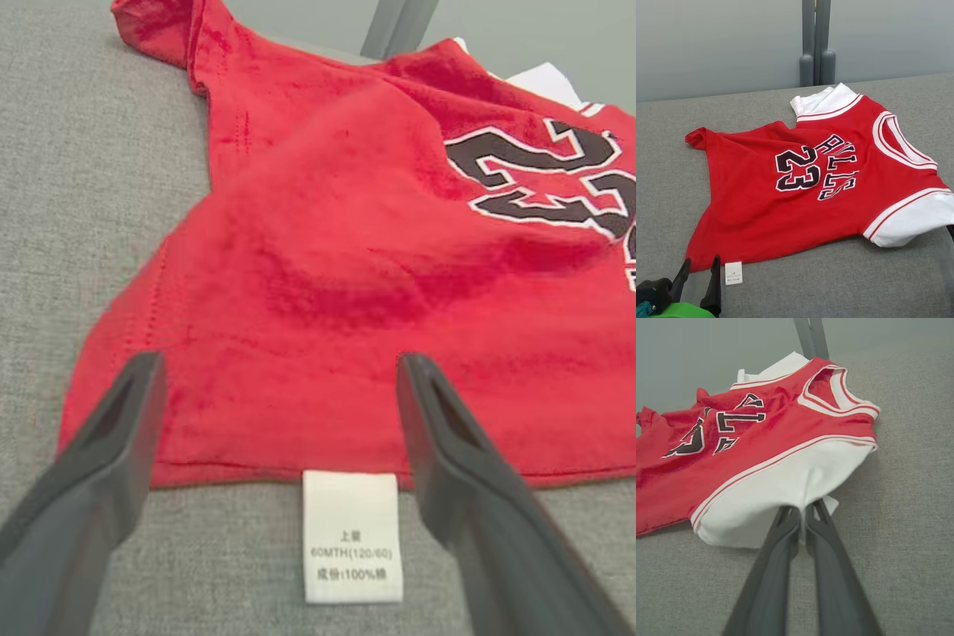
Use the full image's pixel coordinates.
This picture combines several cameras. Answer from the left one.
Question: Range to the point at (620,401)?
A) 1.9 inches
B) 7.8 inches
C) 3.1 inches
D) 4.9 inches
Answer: B) 7.8 inches

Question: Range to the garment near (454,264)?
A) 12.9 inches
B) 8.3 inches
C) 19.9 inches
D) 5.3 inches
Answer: B) 8.3 inches

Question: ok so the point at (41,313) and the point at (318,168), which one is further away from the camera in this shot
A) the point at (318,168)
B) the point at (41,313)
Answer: A) the point at (318,168)

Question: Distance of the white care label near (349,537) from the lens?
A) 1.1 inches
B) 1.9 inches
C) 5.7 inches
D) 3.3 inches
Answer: C) 5.7 inches

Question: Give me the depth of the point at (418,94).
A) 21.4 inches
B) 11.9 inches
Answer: B) 11.9 inches

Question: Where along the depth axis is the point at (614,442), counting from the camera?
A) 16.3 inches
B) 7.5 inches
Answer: B) 7.5 inches

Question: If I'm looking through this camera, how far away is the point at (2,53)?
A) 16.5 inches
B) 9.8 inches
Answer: B) 9.8 inches

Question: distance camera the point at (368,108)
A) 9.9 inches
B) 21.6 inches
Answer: A) 9.9 inches

